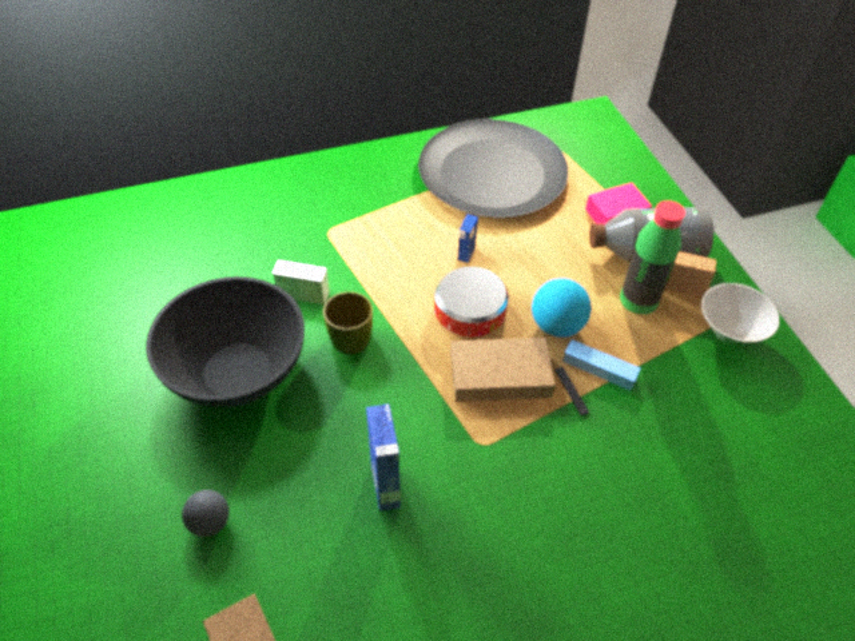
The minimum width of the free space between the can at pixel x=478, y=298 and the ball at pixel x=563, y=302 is 2.7 cm.
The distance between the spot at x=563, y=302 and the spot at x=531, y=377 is 9.0 cm.
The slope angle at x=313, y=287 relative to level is 90°.
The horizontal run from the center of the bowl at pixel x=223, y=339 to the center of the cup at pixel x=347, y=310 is 13.1 cm.
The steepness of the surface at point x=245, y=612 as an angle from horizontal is 0°.
